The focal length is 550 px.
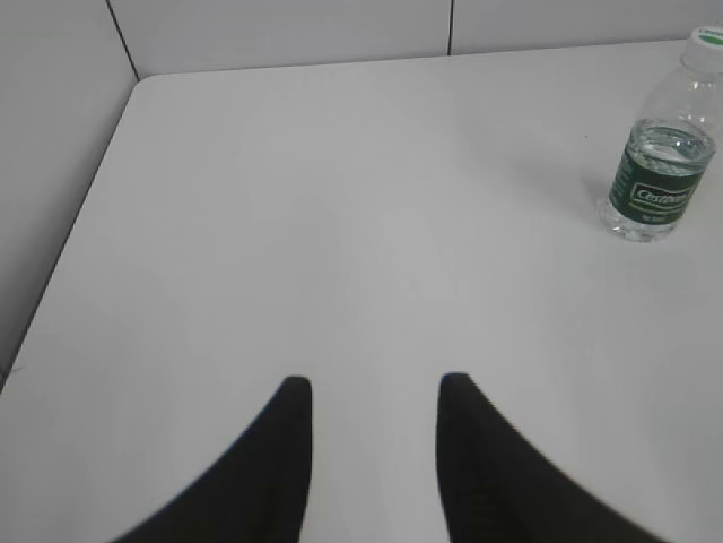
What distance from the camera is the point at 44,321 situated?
18.00 inches

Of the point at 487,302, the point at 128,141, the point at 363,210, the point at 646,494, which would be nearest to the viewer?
the point at 646,494

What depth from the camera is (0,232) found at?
0.464 m

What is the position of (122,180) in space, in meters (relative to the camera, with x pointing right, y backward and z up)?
(-0.245, -0.574, 0.074)

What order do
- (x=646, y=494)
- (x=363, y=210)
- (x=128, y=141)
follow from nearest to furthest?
(x=646, y=494) → (x=363, y=210) → (x=128, y=141)

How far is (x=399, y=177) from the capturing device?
1.809 feet

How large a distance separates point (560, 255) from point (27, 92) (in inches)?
19.34

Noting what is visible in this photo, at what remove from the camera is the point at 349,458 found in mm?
366

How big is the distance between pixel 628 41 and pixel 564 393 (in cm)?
50.6

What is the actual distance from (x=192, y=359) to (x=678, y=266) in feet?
1.290

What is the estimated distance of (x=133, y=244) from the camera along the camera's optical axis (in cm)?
51.1

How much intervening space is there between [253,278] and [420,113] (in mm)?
279

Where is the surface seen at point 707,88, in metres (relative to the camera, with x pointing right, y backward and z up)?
(0.241, -0.390, 0.114)

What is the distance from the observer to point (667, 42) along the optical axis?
2.260ft

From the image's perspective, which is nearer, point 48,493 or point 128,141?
point 48,493

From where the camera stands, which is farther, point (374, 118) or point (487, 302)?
point (374, 118)

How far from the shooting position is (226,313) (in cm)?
45.1

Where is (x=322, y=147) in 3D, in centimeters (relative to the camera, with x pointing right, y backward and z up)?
(-4.2, -59.1, 11.2)

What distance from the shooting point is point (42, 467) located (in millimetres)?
374

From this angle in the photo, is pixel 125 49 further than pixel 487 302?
Yes

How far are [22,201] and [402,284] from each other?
34.0cm

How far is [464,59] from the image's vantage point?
0.692 m

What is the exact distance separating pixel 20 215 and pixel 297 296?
255 millimetres
